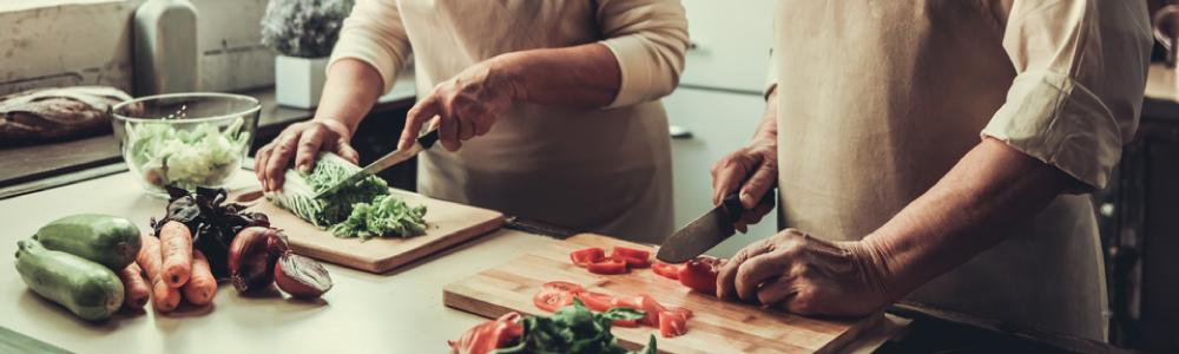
<question>Has the green zucchini @ <70, 280> got more than 3 ft of space between it and the camera? Answer yes or no.</question>
<answer>Yes</answer>
<question>Estimate depth: the chef's knife @ <384, 162>. Give it in feet.</question>
<answer>6.6 ft</answer>
<question>Which has the lower depth value, the glass bowl @ <185, 138> or the carrot @ <157, 275>?</question>
<answer>The carrot</answer>
<question>What's the z-distance of the wooden cutting board @ <377, 249> from the camera in feet?</question>
<answer>6.1 ft</answer>
<question>What distance is the spot at <799, 18> from the camera at in feet?</question>
<answer>6.1 ft</answer>
<question>Depth reading at the spot at <239, 257> in feet?</question>
<answer>5.6 ft</answer>
